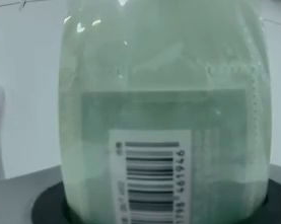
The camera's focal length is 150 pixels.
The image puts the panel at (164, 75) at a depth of 0.06m.
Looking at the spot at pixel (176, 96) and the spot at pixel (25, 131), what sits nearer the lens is the spot at pixel (176, 96).
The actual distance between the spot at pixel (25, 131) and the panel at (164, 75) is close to 1.33m.
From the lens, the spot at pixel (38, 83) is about 1.07m away.
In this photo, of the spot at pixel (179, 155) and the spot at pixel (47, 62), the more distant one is the spot at pixel (47, 62).
